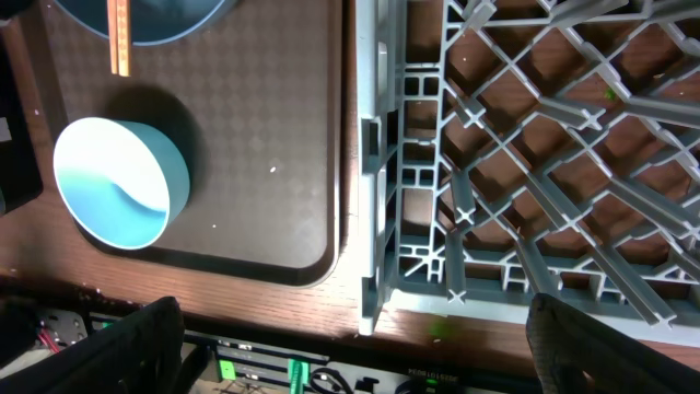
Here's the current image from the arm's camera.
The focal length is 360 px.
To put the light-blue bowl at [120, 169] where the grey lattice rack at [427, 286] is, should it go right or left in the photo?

Right

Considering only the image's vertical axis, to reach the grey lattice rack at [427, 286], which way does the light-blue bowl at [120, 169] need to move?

Down

